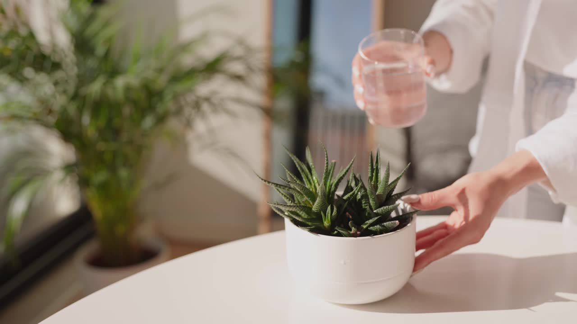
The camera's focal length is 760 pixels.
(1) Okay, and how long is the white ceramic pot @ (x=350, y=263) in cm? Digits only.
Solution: 14
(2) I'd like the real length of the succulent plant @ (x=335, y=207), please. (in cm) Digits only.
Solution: 18
